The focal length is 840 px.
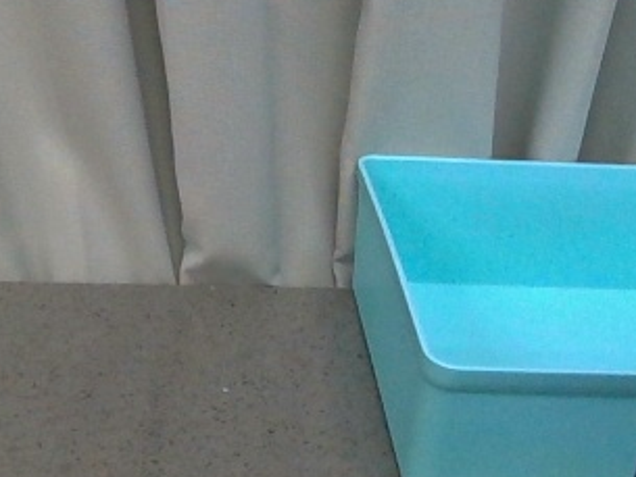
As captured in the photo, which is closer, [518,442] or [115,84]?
[518,442]

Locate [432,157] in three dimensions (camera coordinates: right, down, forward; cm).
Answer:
(7.8, -5.6, 60.9)

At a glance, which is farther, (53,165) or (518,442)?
(53,165)

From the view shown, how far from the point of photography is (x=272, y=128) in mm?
580

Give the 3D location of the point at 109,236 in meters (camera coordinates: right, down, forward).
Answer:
(-0.153, -0.002, 0.600)

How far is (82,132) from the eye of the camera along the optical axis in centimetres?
55.8

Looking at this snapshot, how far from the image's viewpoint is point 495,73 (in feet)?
1.92

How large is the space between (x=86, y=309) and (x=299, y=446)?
198mm

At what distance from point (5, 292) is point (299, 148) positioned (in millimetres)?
238

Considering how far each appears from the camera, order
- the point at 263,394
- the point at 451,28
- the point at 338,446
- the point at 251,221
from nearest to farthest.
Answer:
the point at 338,446
the point at 263,394
the point at 451,28
the point at 251,221

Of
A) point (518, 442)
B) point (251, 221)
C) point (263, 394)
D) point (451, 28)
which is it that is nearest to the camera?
point (518, 442)

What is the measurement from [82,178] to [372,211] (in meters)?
0.20

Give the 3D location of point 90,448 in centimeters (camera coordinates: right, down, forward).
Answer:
(-13.0, 12.1, 45.9)

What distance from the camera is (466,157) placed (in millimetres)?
616

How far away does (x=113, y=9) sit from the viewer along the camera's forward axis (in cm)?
51.6

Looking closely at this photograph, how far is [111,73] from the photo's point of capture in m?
0.53

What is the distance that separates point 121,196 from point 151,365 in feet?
0.41

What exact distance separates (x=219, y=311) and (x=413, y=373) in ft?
0.68

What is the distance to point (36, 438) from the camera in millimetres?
460

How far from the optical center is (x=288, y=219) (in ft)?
2.04

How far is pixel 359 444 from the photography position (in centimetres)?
49.0

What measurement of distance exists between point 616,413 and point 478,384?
0.246 ft

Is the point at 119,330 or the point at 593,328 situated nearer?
the point at 119,330
